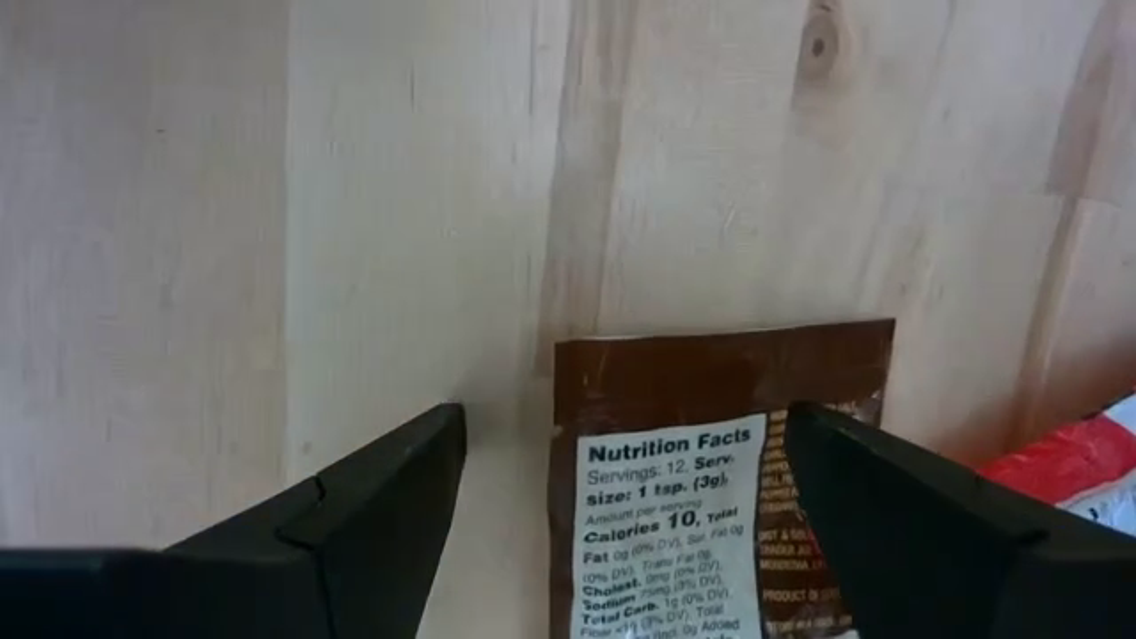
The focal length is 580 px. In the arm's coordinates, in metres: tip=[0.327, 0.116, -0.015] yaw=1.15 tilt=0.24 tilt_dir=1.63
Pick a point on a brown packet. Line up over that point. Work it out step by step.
Brown packet: pixel (719, 480)
Where the gripper would land: (626, 425)
Offset right in the picture ≈ 0.016 m
Offset up in the picture ≈ -0.009 m
Picture right, in the arm's axes = (cos(yaw), sin(yaw)) = (cos(1.15), sin(1.15)) = (0.408, 0.913)
Picture up, in the arm's axes = (-sin(yaw), cos(yaw)) = (-0.913, 0.408)
Move = offset right × picture right + offset up × picture up = 0.016 × (0.408, 0.913) + (-0.009) × (-0.913, 0.408) = (0.015, 0.011) m
Goal = tip + move = (0.327, 0.116) + (0.015, 0.011) = (0.342, 0.127) m
Length of the move = √(0.015² + 0.011²) = 0.019 m
Lined up to begin with (within 0.02 m)? 0.019 < 0.02, so yes
